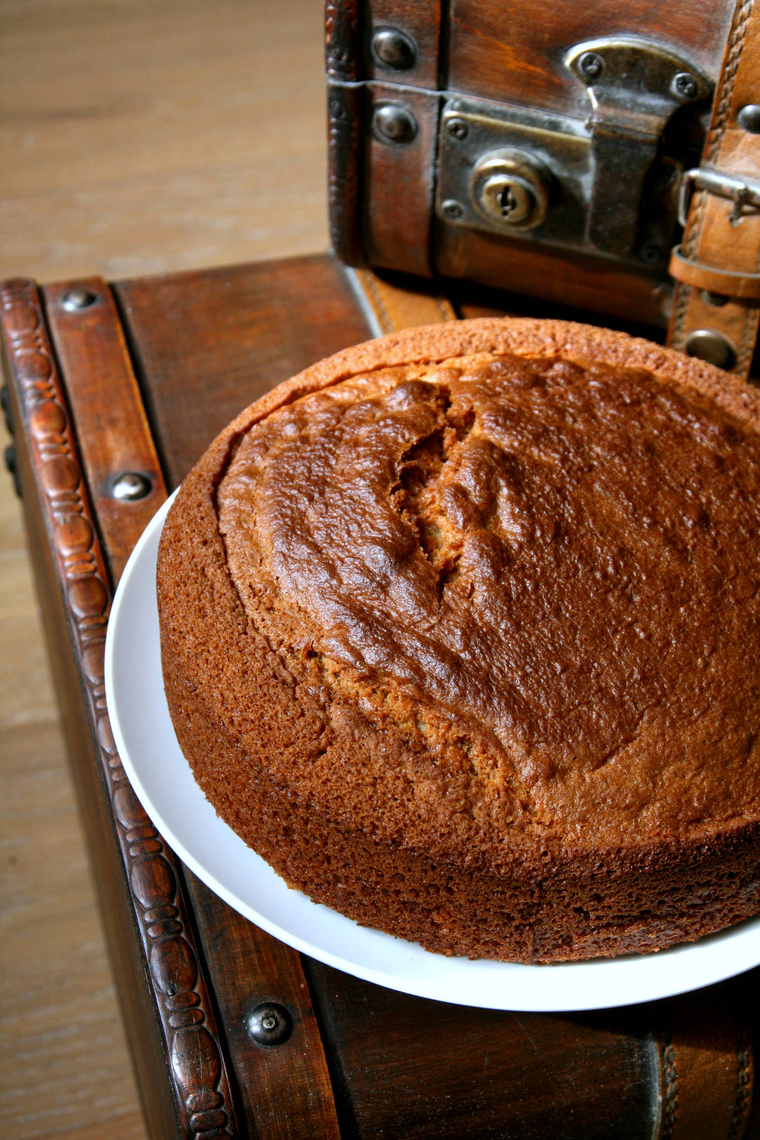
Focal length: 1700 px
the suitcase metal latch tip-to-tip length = 0.09 m
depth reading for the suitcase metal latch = 0.52 m
